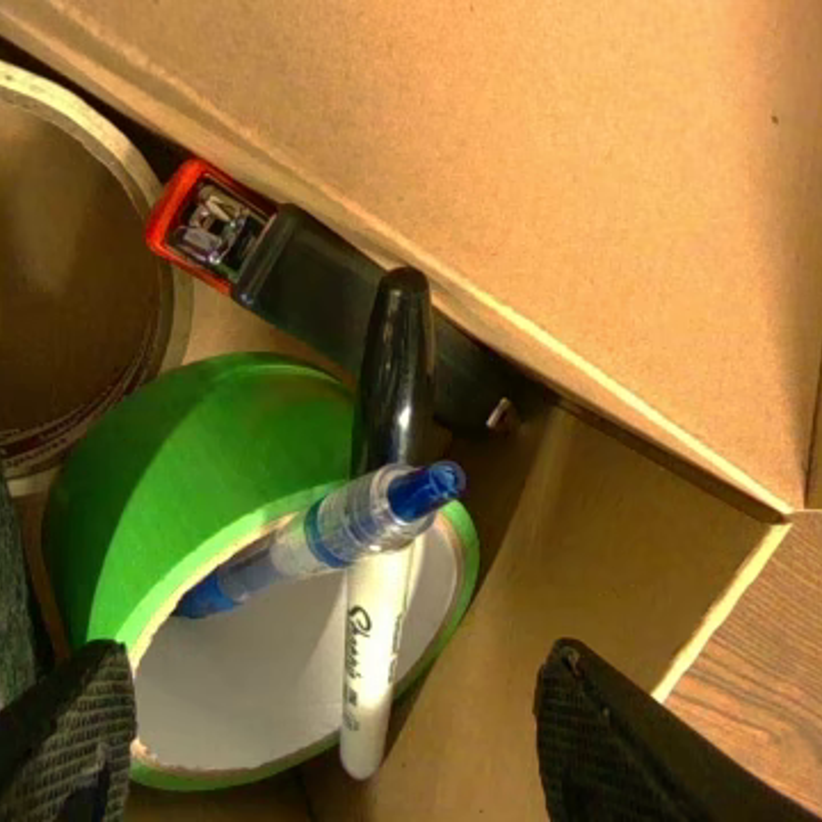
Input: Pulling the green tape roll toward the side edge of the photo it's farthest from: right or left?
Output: right
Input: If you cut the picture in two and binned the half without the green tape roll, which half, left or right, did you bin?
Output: right
